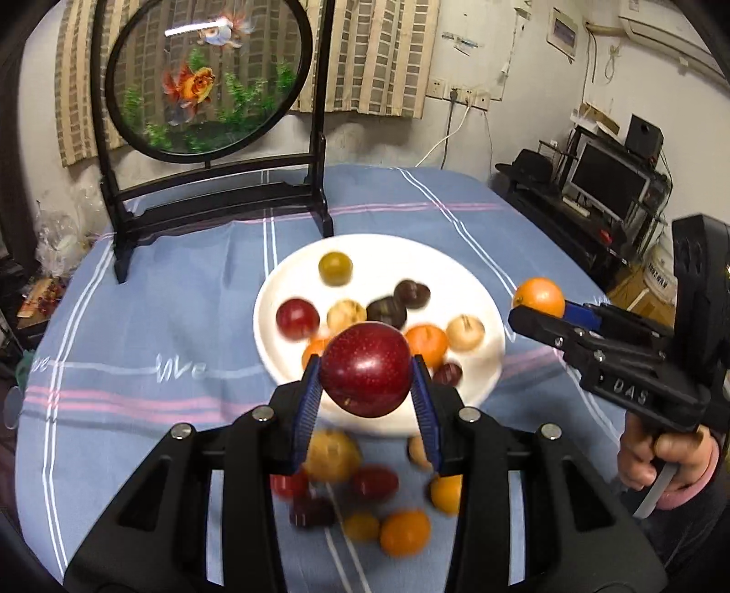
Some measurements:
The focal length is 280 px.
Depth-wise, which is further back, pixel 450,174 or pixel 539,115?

pixel 539,115

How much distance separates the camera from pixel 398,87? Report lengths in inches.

around 31.4 inches

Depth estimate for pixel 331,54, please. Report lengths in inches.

around 26.2 inches

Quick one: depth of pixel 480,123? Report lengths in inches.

around 41.9 inches

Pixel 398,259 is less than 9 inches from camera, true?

no

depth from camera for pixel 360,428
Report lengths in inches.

around 7.3 inches

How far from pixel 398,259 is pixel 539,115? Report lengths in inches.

around 56.4 inches

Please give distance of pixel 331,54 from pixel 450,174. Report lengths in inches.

around 22.5 inches

